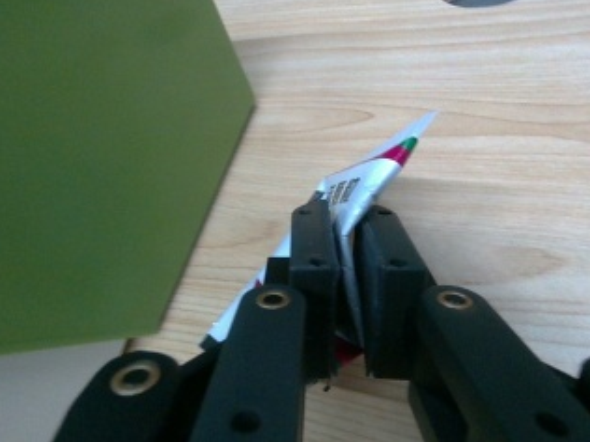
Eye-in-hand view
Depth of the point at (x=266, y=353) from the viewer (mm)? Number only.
57
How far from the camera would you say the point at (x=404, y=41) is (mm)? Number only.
197
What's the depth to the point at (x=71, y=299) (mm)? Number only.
106
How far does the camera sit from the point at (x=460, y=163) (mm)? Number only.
147
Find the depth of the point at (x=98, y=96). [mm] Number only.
110
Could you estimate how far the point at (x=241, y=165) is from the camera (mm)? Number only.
178
